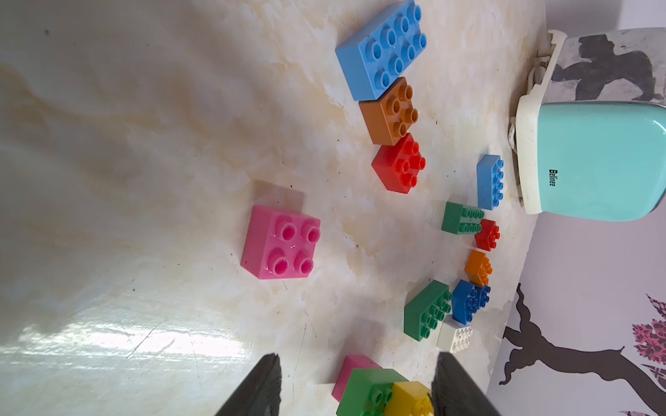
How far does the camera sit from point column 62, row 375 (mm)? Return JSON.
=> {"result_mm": 109}
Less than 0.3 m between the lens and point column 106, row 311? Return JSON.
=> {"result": true}
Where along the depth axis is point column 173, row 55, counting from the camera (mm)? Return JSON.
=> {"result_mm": 113}
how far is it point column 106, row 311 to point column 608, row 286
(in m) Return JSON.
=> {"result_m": 0.906}
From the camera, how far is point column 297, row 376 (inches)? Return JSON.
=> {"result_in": 7.6}
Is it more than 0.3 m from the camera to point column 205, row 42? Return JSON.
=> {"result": false}
